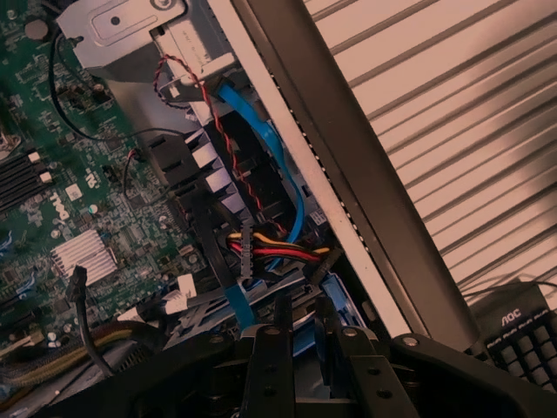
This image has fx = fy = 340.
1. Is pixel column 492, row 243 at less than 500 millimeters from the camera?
Yes
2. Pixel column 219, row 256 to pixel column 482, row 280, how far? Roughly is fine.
About 335 millimeters
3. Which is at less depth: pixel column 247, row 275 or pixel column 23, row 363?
Pixel column 247, row 275
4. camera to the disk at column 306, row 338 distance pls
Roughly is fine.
About 223 millimeters
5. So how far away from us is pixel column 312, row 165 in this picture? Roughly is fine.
About 180 millimeters
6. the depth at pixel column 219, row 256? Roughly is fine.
About 162 millimeters
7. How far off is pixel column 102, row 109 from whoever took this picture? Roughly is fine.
About 323 millimeters
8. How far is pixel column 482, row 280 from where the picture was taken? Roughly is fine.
About 374 millimeters
